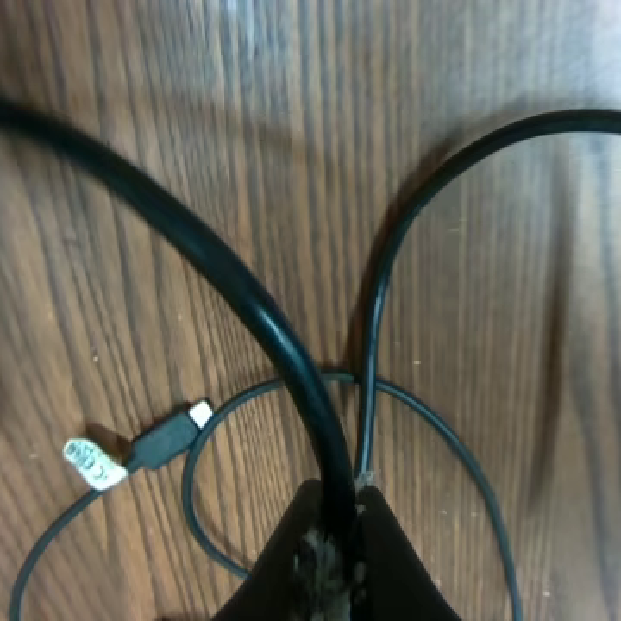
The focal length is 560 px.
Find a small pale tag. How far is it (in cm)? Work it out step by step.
Position in the image: (85, 456)
Opposite edges: (70, 439), (114, 483)
Size in pixels = sqrt((114 - 70)**2 + (483 - 439)**2) = 62 px
Real size ~ 1.9 cm
Distance = focal length * real size / size in pixels = 560 * 1.9 / 62 = 17.2 cm
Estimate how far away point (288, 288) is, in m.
0.163
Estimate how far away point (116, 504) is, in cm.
19.5
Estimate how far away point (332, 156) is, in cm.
14.8
